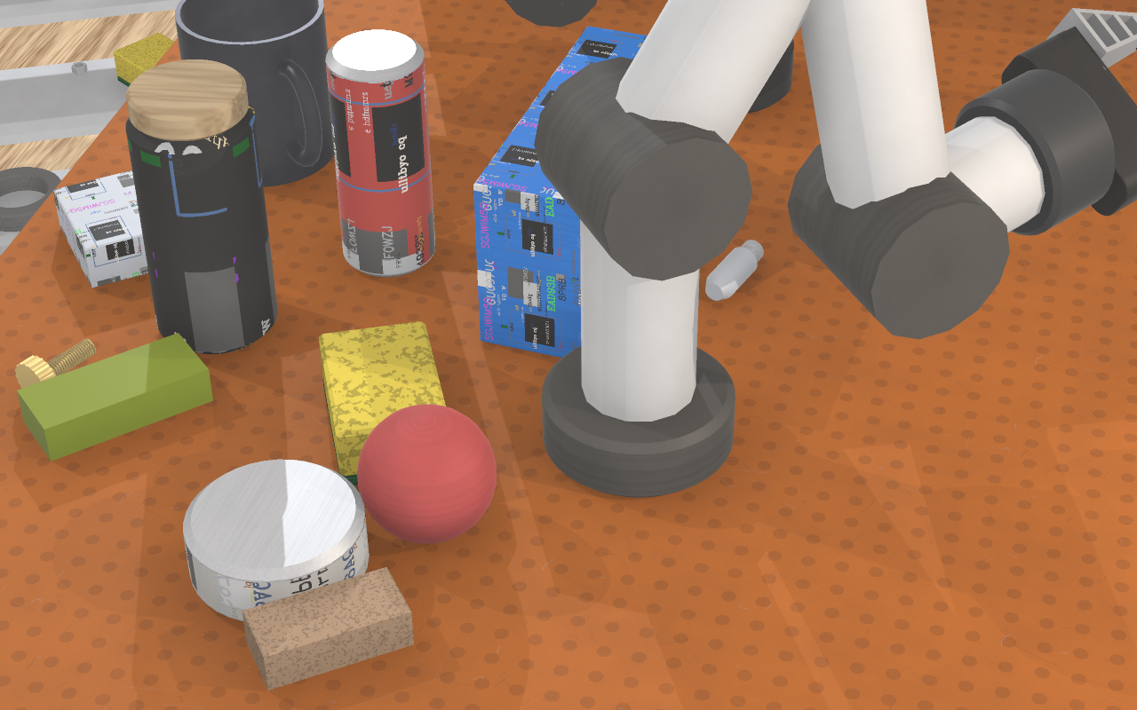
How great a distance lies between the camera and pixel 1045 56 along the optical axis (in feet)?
3.445

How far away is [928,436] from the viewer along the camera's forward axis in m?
1.082

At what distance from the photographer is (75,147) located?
2736mm

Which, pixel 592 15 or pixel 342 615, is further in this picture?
pixel 592 15

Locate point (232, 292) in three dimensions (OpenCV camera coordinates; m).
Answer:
(-0.178, -0.033, 1.117)

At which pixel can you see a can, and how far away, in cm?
(382,152), 114.5 cm

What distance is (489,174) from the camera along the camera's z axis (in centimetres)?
109.5

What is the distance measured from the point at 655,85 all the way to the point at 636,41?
0.268m

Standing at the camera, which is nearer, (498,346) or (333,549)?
(333,549)

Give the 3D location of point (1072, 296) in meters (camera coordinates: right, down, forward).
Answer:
(0.281, -0.032, 1.178)

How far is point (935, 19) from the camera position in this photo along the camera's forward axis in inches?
56.51

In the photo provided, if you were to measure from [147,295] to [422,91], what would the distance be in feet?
0.647

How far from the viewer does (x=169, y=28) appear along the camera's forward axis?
2.988 m

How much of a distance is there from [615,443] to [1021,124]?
0.812 ft

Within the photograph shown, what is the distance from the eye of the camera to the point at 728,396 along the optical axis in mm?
1055

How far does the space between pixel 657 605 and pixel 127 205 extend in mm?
424

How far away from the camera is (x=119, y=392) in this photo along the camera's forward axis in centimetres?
108.4

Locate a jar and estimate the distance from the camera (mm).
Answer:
(202, 204), 1079 mm
